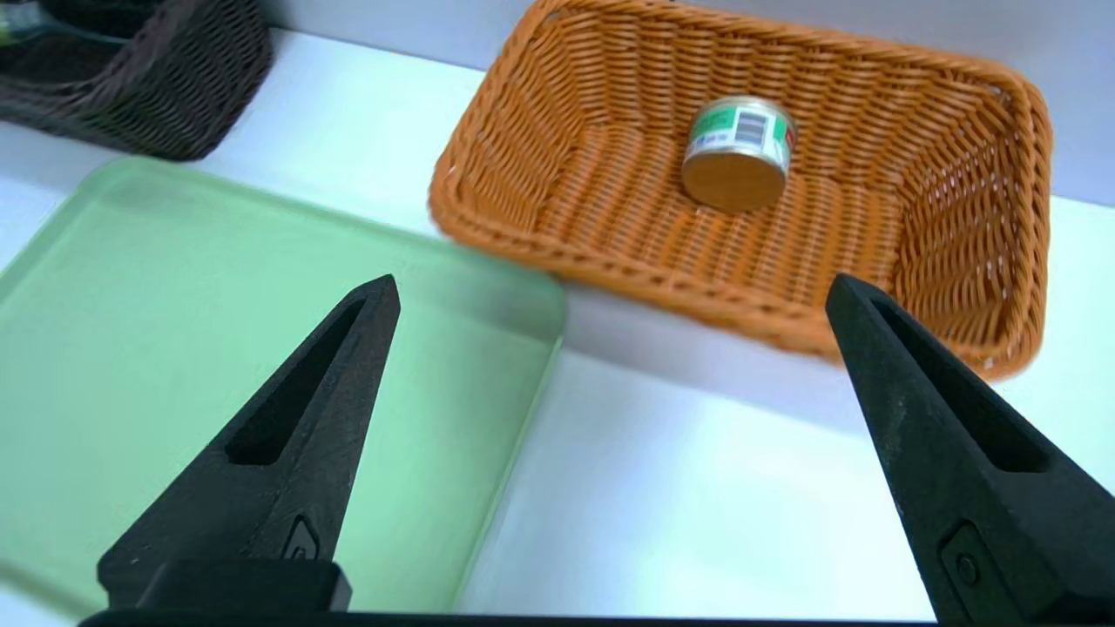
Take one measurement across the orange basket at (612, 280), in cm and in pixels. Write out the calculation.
Physical span ≈ 29.4 cm
Edge pixels: (457, 127), (1049, 237)
Span in pixels = sqrt((1049 - 457)^2 + (237 - 127)^2) = 602 px
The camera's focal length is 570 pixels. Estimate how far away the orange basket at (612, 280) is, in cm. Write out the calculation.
Depth = focal length * physical span / span in pixels = 570 * 29.4 / 602 = 27.8 cm
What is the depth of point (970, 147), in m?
0.315
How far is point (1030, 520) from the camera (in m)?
0.065
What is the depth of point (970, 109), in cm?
31.2
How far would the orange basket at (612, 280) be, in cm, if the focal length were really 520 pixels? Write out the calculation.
Depth = focal length * physical span / span in pixels = 520 * 29.4 / 602 = 25.4 cm
